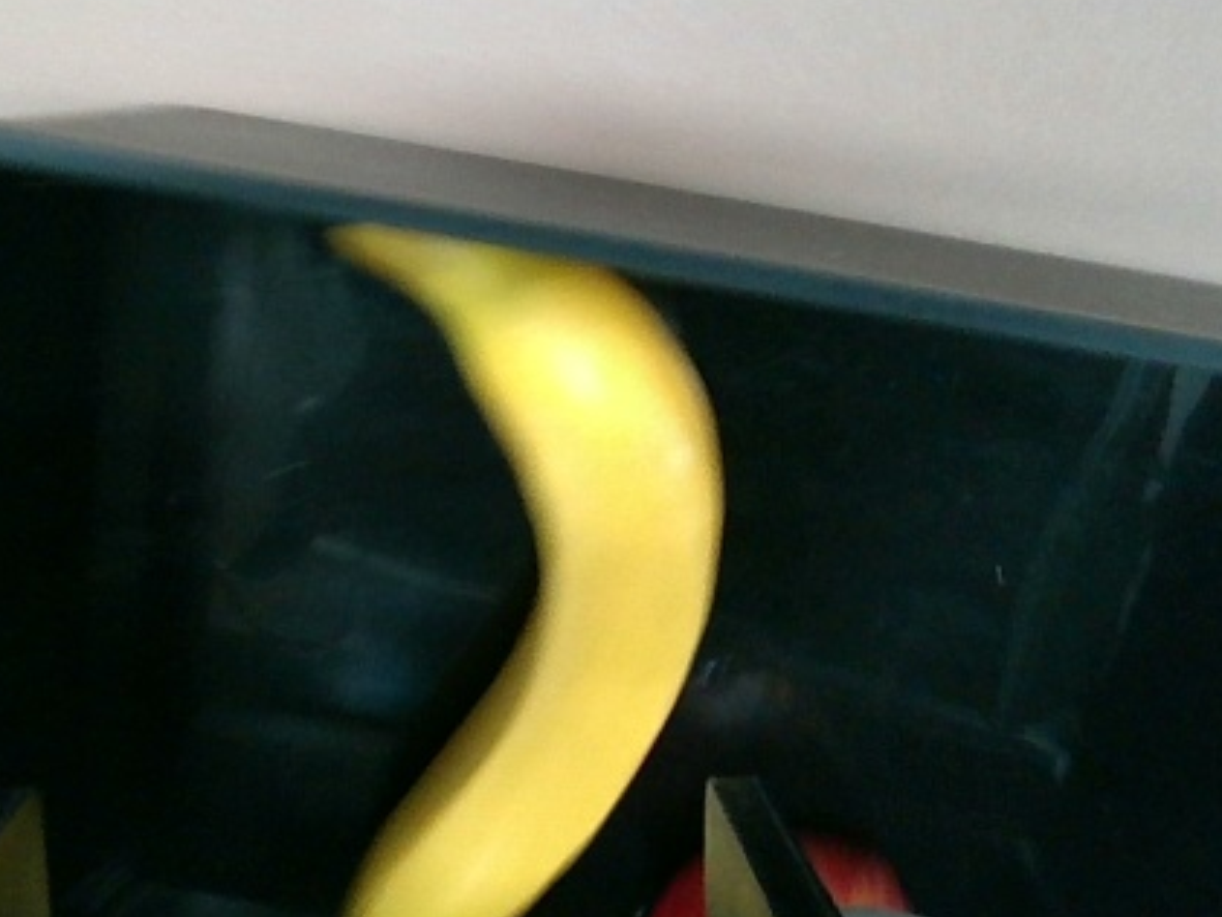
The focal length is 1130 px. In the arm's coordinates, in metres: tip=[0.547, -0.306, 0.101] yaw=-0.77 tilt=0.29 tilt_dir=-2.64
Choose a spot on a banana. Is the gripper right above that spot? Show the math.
Banana: at (581, 384)
Where the gripper would land: (447, 482)
Gap right in the image ≈ 0.029 m
Gap up in the image ≈ 0.048 m
Image right, in the arm's axes = (cos(yaw), sin(yaw)) = (cos(-0.77), sin(-0.77)) = (0.718, -0.696)
Image up, in the arm's axes = (-sin(yaw), cos(yaw)) = (0.696, 0.718)
Move = gap right × image right + gap up × image up = 0.029 × (0.718, -0.696) + 0.048 × (0.696, 0.718) = (0.054, 0.014) m
New position = tip + move = (0.547, -0.306) + (0.054, 0.014) = (0.601, -0.292) m
Length of the move = √(0.054² + 0.014²) = 0.056 m
Lined up (within 0.02 m)? 0.056 ≥ 0.02, so no
